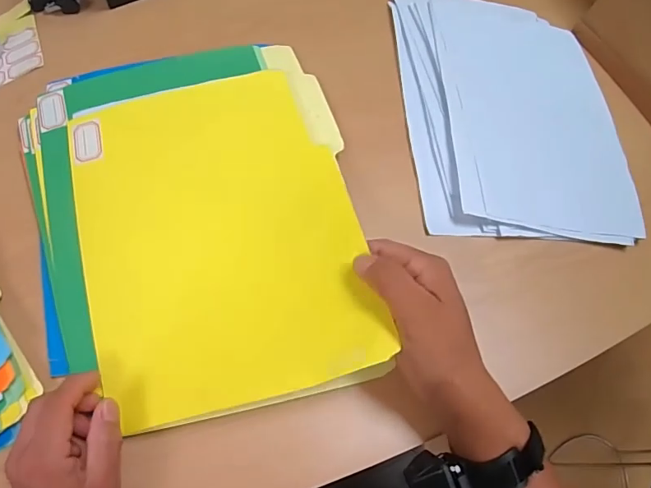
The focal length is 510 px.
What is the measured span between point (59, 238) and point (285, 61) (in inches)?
10.97

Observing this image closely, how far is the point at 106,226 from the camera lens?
390mm

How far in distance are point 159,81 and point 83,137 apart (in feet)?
0.30

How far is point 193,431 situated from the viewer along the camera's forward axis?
338mm

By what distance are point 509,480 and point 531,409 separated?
95.0 cm

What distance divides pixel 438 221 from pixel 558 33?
1.224ft

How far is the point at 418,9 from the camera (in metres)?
0.56

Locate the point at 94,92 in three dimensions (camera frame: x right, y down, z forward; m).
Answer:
(-0.216, -0.157, 0.444)

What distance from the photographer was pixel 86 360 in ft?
1.16

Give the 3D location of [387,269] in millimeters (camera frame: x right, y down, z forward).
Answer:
(41, 16, 339)

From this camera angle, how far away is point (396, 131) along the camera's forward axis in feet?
1.57

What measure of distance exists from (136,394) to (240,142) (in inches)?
8.89

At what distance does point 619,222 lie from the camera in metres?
0.48

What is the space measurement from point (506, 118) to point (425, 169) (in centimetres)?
12.1

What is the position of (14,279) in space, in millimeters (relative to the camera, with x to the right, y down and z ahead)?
(-265, 23, 375)

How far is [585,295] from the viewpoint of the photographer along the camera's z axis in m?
0.46

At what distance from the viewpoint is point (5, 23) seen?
0.51 metres

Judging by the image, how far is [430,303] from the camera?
325mm
